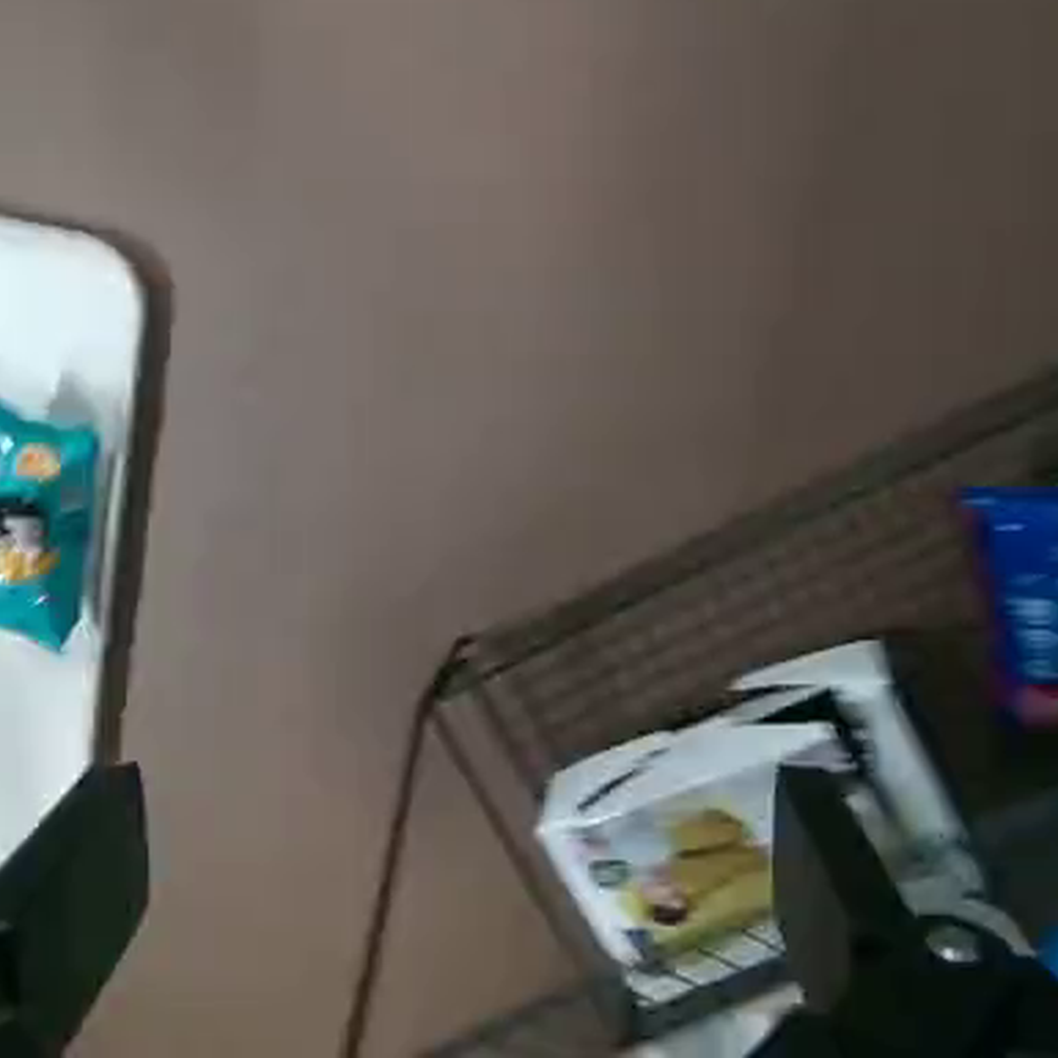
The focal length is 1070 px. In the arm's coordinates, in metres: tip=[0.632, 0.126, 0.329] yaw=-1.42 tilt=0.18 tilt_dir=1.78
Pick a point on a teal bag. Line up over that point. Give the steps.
Teal bag: pixel (37, 465)
Going straight down, the gripper lands at: (641, 436)
Error right in the picture ≈ -0.273 m
Error up in the picture ≈ -0.014 m
Picture right, in the arm's axes = (cos(yaw), sin(yaw)) = (cos(-1.42), sin(-1.42)) = (0.150, -0.989)
Picture up, in the arm's axes = (-sin(yaw), cos(yaw)) = (0.989, 0.150)
Move = error right × picture right + error up × picture up = -0.273 × (0.150, -0.989) + (-0.014) × (0.989, 0.150) = (-0.055, 0.268) m
Goal = tip + move = (0.632, 0.126) + (-0.055, 0.268) = (0.577, 0.394) m
Length of the move = √((-0.055)² + 0.268²) = 0.274 m
Lined up before the move (within 0.02 m)? 0.274 ≥ 0.02, so no
